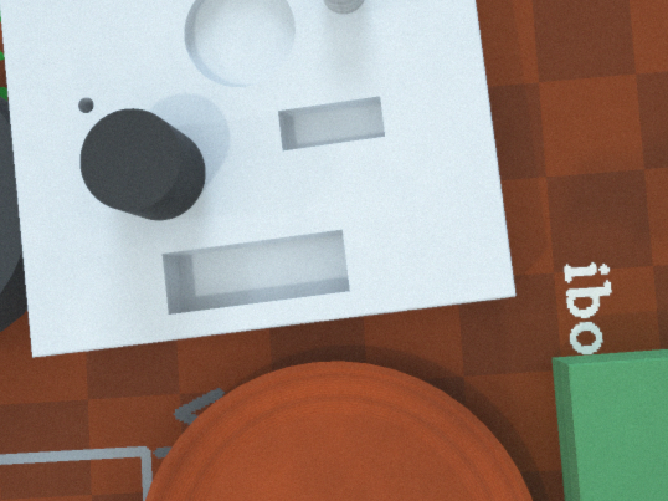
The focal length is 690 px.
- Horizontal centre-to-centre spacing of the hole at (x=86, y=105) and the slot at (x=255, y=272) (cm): 7.9 centimeters
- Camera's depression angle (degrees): 80 deg
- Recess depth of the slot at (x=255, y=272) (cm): 1.3 centimeters
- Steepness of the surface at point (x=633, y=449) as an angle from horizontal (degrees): 0 deg
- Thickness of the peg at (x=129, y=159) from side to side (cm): 3.0 centimeters
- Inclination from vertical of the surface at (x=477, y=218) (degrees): 90 deg
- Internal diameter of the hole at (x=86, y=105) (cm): 0.5 centimeters
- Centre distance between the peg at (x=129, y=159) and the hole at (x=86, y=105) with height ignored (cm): 3.4 centimeters
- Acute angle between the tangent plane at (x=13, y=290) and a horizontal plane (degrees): 90 deg
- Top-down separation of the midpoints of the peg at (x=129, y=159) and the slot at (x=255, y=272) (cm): 4.5 centimeters
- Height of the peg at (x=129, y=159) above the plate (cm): 2.2 centimeters
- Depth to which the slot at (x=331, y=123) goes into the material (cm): 0.8 centimeters
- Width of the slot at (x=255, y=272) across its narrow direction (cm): 2.0 centimeters
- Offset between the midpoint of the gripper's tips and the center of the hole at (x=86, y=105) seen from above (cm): 14.6 centimeters
